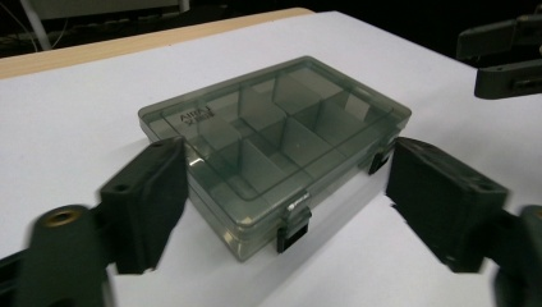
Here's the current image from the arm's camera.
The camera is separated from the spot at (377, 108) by 25.7 cm.
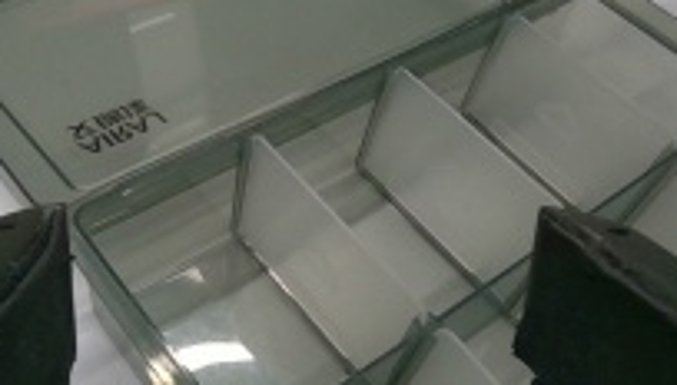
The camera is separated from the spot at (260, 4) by 27.5 cm.
